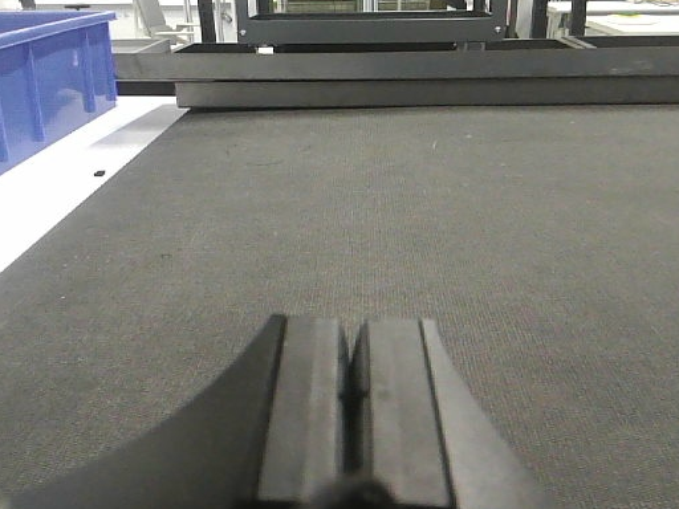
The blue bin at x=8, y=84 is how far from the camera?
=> 80.2 centimeters.
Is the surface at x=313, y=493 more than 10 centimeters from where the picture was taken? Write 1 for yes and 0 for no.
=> 0
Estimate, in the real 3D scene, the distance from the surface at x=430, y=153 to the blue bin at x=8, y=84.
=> 52.6 centimeters.
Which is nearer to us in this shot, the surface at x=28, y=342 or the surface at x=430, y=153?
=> The surface at x=28, y=342.
